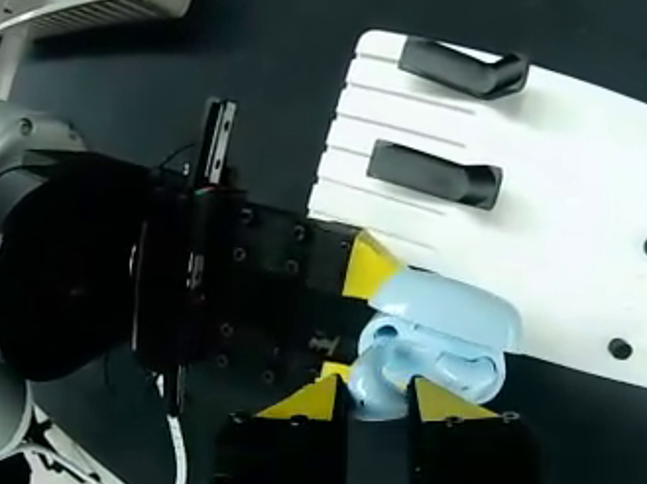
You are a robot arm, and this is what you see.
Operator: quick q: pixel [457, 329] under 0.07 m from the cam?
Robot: No
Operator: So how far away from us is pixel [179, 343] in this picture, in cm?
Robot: It's about 15.4 cm away.
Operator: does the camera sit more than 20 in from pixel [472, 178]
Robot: No
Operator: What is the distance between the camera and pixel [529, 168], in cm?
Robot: That's 20.1 cm.
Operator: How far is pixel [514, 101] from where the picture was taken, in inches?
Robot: I'd say 8.0 in.
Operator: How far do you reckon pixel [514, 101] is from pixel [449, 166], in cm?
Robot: approx 5.9 cm
